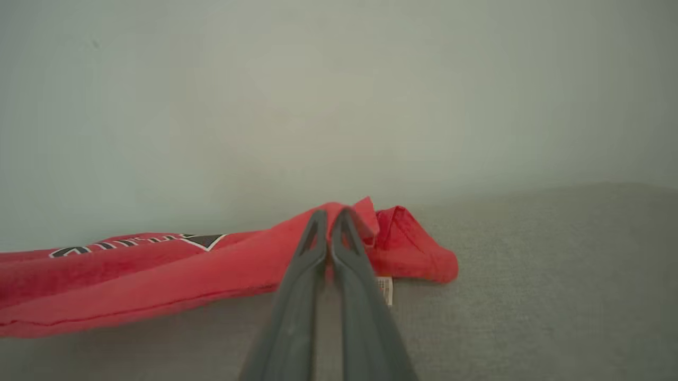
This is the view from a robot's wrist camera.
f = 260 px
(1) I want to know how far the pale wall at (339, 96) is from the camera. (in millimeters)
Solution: 362 millimeters, roughly.
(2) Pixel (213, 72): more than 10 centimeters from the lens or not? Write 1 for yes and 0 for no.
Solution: 1
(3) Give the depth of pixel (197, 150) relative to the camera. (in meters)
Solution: Close to 0.431 meters.
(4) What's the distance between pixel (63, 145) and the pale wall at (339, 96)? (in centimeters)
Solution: Estimated: 51.1 centimeters.
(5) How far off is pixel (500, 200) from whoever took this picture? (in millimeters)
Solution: 287 millimeters.
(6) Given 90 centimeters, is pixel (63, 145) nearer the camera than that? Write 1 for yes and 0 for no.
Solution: 1
